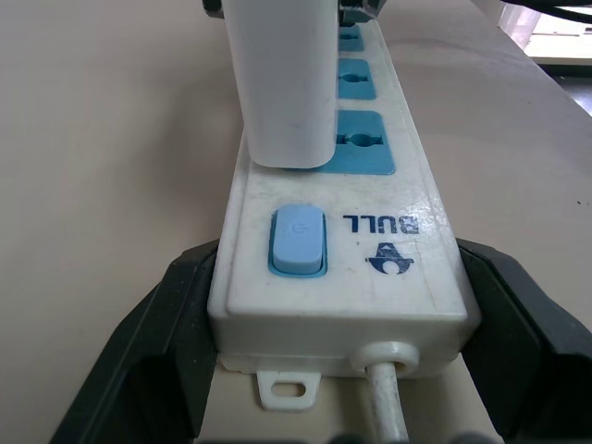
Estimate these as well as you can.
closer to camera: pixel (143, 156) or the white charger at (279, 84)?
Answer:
The white charger at (279, 84) is nearer.
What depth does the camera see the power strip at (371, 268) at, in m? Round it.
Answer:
It's roughly 0.08m from the lens.
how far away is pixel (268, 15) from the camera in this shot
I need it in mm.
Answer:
Depth: 70mm.
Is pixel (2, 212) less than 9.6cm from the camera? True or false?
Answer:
false
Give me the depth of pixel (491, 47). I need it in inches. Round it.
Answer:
Its depth is about 10in.
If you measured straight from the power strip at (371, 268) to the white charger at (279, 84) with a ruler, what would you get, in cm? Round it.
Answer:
Around 5cm, point to point.
